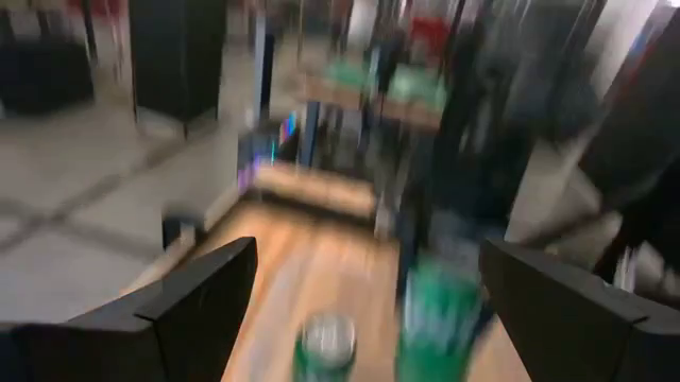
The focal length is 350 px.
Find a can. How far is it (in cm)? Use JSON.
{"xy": [324, 353], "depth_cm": 33.1}
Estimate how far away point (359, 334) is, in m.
0.497
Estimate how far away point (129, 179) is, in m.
2.208
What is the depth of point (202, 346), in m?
0.073
